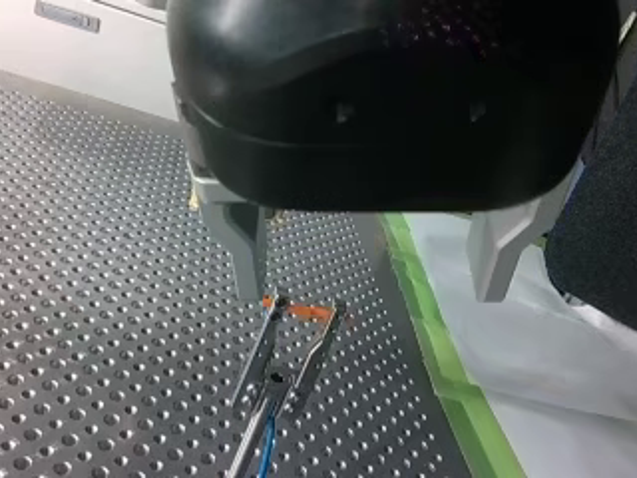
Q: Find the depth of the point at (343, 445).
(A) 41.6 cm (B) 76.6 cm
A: A
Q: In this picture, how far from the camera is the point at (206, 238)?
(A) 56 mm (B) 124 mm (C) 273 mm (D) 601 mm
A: D
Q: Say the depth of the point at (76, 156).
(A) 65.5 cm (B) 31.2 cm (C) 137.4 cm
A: A
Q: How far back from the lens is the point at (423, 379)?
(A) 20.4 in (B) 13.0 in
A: A
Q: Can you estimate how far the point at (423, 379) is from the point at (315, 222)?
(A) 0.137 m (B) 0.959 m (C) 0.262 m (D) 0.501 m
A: C
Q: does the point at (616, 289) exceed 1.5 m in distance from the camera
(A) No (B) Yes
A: A
